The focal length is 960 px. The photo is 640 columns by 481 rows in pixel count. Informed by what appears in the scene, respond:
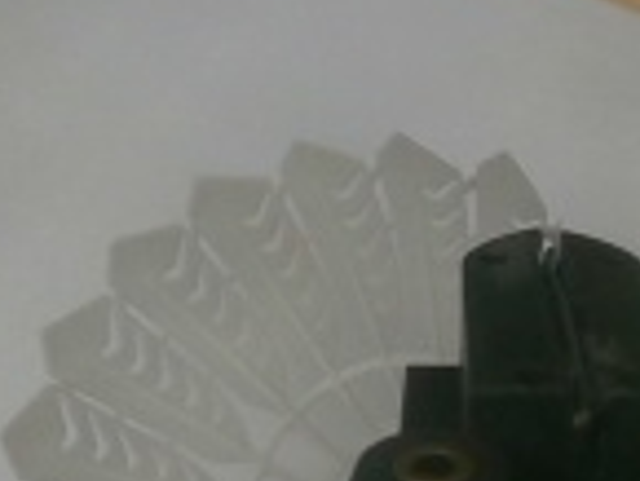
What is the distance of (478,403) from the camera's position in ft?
0.27

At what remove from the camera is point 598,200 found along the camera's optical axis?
0.862ft

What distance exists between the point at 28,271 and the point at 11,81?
0.240 ft

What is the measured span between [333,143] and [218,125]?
36 mm

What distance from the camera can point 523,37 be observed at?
0.30 m

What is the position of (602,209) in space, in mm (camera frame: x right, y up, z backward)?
(79, 9, -261)

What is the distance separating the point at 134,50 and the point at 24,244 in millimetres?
75

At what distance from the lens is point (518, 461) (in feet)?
0.26

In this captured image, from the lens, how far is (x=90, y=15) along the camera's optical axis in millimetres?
331

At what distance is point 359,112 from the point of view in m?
0.29

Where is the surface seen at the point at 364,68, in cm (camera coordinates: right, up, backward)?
(1.5, 5.3, -30.1)

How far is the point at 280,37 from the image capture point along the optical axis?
313mm

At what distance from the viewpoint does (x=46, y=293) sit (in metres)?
0.28

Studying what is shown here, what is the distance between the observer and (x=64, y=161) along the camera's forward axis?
0.30m

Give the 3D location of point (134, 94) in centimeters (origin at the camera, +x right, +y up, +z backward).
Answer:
(-5.6, 4.5, -30.9)
